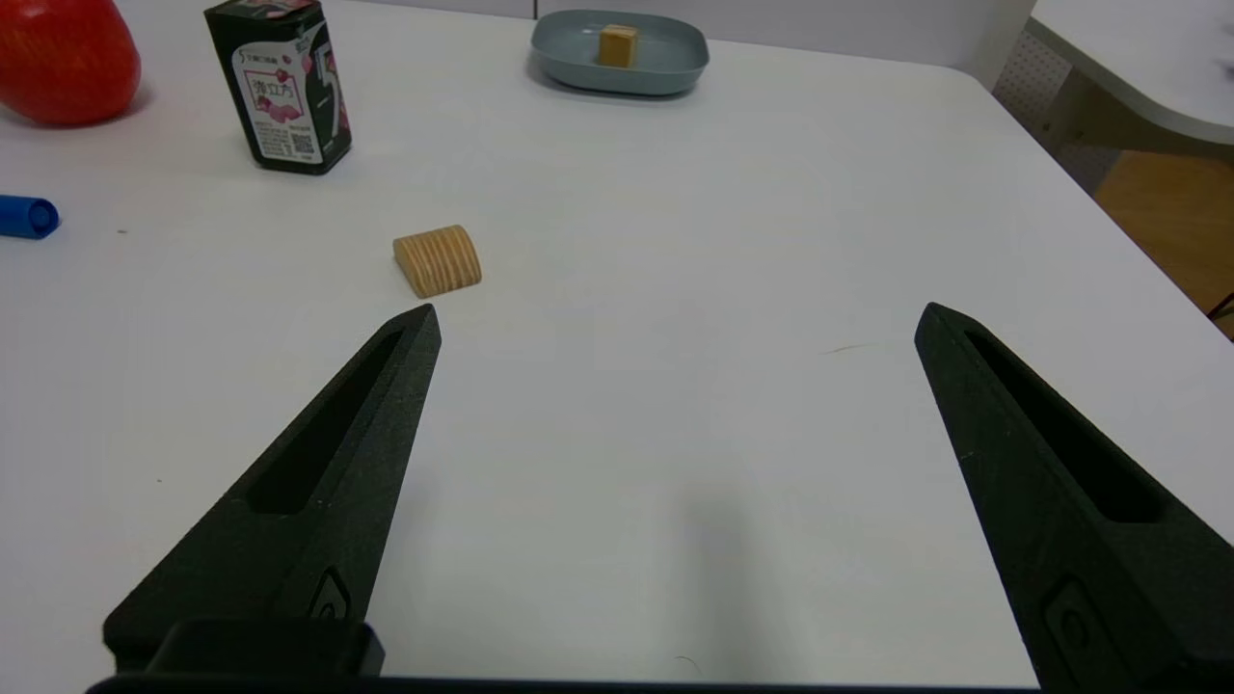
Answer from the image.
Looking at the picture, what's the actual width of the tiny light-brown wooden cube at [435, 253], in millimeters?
About 32mm, judging by the image.

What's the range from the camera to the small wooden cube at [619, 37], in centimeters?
About 47cm.

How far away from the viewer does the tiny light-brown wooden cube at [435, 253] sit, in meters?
About 0.28m.

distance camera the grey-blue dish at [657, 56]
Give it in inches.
Looks like 20in.

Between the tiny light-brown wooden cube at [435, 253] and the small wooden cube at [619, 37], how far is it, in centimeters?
They're about 29cm apart.

